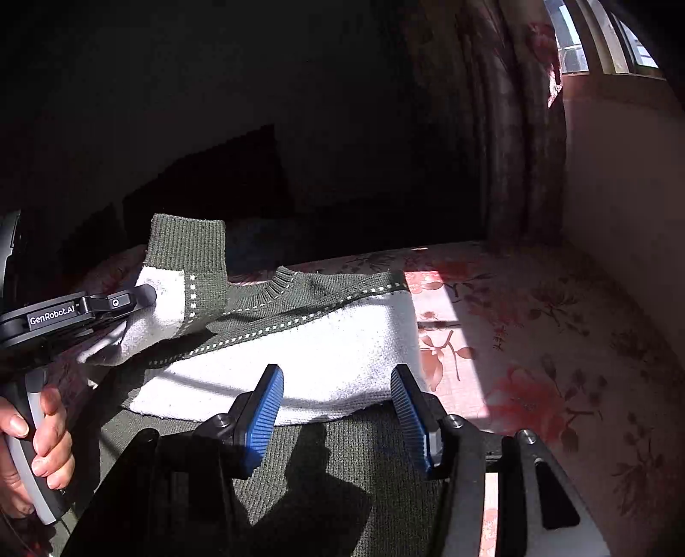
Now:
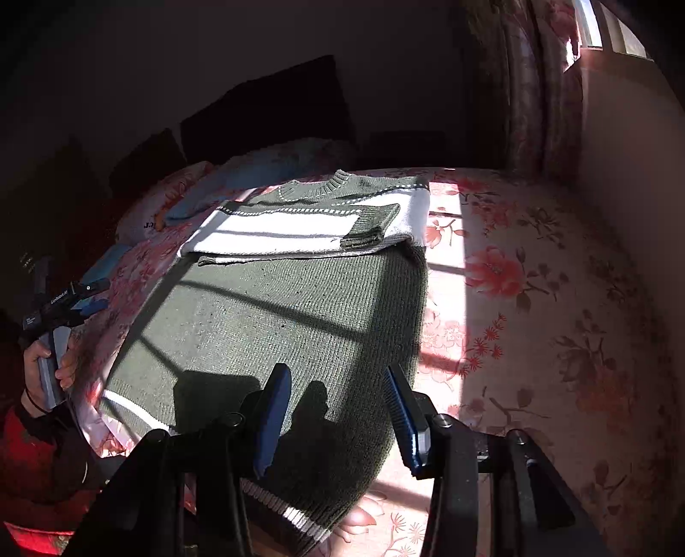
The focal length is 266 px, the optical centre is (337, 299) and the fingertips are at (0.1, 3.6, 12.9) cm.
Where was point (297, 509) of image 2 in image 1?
out of view
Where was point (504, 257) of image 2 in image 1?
[533, 379]
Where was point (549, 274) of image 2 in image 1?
[587, 383]
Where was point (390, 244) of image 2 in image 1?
[373, 402]
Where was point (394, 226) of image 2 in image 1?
[375, 368]
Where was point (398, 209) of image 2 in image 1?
[375, 336]
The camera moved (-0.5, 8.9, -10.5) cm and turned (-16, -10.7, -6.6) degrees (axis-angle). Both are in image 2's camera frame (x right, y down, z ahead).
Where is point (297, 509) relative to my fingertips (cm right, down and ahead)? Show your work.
In image 1: out of view, so can't triangulate
Depth ≈ 13.6 cm
Right of the camera ≈ -2.7 cm
Down from the camera ≈ 14.1 cm
From the fingertips = (right, down, depth) - fingertips = (-2.7, 14.1, 13.6) - (0.1, 3.6, 12.9) = (-2.8, 10.5, 0.7) cm
Between the fingers? no
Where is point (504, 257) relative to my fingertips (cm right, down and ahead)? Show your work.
In image 1: (533, 379)
Lens distortion: too large to triangulate
Depth ≈ 25.6 cm
Right of the camera ≈ 19.0 cm
Down from the camera ≈ -4.8 cm
From the fingertips = (right, down, depth) - fingertips = (19.0, -4.8, 25.6) - (0.1, 3.6, 12.9) = (18.9, -8.4, 12.7) cm
Between the fingers? no
